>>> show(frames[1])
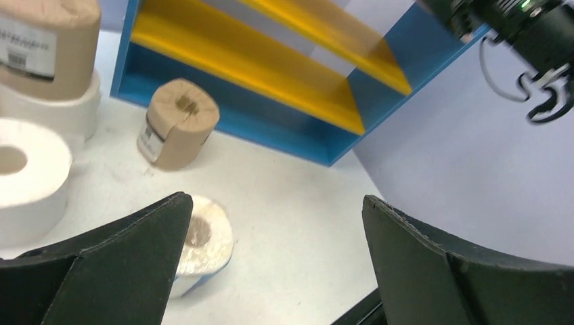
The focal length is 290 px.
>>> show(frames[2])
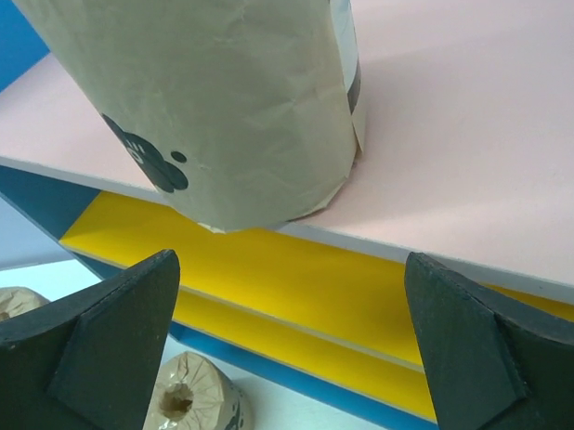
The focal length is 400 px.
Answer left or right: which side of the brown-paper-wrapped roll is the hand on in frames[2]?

right

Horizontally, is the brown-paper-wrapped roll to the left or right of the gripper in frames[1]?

left

